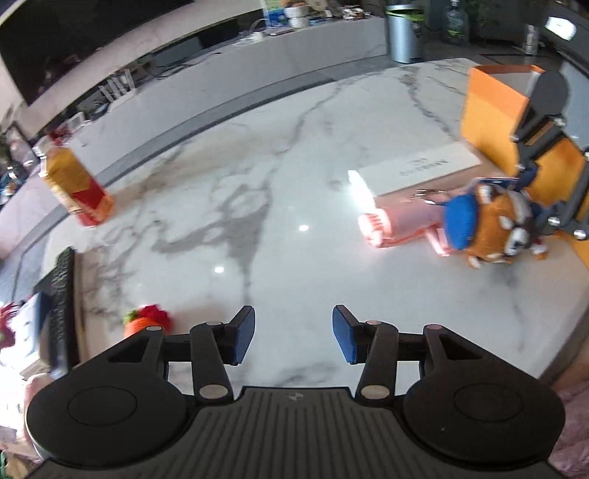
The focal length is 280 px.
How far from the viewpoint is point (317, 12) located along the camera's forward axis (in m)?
1.347

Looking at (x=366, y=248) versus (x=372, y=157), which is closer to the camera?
(x=366, y=248)

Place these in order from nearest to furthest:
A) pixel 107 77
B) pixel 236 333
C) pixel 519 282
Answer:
1. pixel 236 333
2. pixel 519 282
3. pixel 107 77

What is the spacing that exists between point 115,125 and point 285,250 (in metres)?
1.600

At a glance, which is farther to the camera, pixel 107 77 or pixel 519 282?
pixel 107 77

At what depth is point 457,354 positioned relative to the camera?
76 millimetres

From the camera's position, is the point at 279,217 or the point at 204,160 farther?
the point at 204,160

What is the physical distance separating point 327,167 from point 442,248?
18.2cm

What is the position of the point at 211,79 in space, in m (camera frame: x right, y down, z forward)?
(-0.489, -0.974, 1.349)

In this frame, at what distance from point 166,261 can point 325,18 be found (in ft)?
6.299

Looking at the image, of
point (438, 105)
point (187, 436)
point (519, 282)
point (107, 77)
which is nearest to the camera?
point (187, 436)

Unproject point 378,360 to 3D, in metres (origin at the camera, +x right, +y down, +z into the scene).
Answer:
(0.025, 0.034, 0.075)

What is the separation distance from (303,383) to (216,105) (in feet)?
5.497

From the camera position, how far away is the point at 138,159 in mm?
1342

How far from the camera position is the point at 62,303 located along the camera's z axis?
10.78 inches

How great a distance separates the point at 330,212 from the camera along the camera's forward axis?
0.305 m

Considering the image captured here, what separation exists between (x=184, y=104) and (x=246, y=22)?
0.741 meters

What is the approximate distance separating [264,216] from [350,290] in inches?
5.35

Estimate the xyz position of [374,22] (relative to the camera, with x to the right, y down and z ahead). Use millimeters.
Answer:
(552, -1566, 1392)

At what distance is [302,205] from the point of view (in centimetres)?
32.0

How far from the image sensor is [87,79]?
43.66 inches

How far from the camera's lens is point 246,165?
0.386 meters

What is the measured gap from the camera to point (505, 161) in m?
0.276
